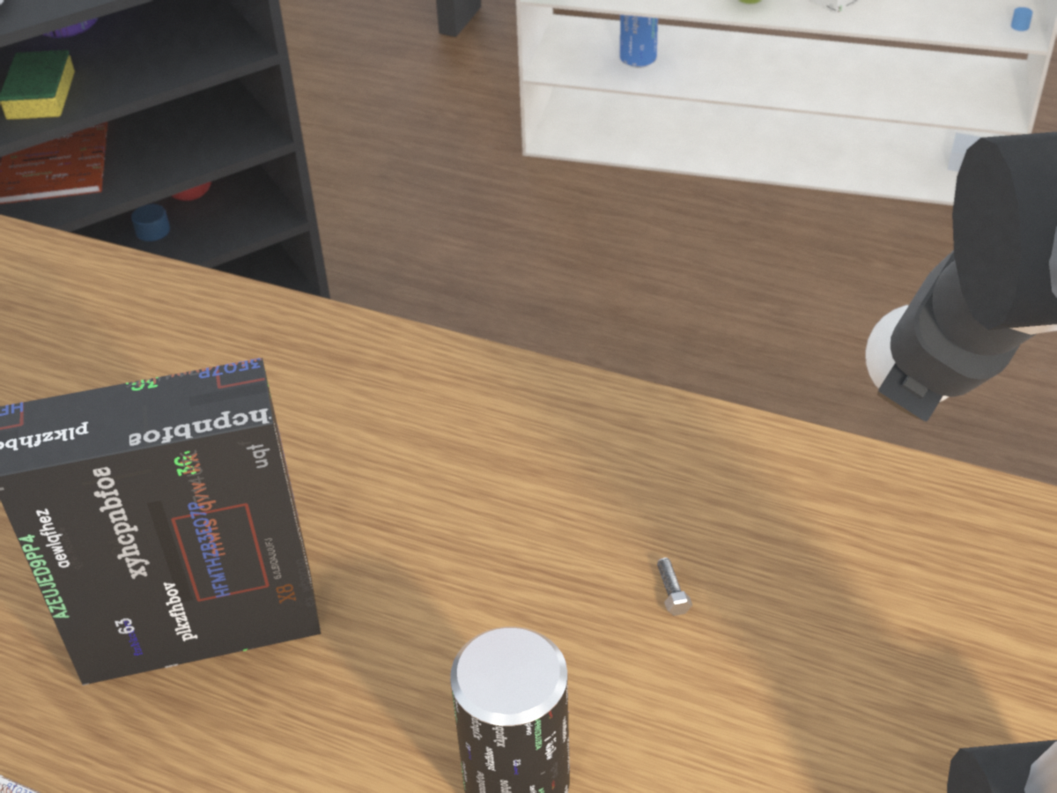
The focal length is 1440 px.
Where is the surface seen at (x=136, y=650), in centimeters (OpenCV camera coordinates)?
(-25.7, 16.7, 94.2)

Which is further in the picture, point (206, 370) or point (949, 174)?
point (949, 174)

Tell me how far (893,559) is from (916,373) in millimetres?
202

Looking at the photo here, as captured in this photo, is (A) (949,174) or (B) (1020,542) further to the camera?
(A) (949,174)

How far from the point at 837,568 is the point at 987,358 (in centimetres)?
23.9

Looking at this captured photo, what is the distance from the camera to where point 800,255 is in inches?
94.57

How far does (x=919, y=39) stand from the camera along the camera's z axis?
228.6 centimetres

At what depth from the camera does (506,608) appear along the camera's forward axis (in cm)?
98.8

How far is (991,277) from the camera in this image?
2.228ft

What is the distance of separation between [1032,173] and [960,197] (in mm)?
69

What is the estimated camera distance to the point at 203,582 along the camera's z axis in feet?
2.991

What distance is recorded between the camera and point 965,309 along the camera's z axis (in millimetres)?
775

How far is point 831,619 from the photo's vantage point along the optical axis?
97.2 centimetres

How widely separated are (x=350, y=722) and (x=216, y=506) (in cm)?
17.3

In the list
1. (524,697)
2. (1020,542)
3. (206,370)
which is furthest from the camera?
(1020,542)

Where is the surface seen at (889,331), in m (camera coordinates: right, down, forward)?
(0.231, -0.042, 0.921)

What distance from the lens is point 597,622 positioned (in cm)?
97.7
